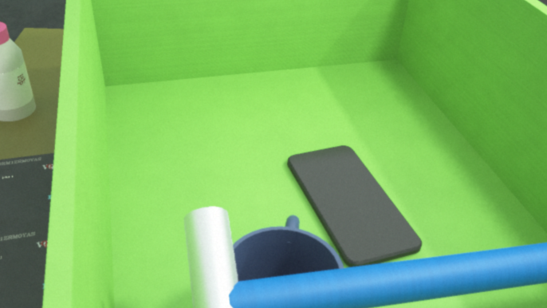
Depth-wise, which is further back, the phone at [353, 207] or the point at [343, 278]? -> The phone at [353, 207]
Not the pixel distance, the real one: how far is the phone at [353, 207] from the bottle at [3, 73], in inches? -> 15 inches
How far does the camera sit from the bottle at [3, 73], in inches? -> 22 inches
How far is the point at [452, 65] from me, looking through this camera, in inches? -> 24 inches
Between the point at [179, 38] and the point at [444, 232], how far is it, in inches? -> 14 inches
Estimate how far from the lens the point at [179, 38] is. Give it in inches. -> 26 inches
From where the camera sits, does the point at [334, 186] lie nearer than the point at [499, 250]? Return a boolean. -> False
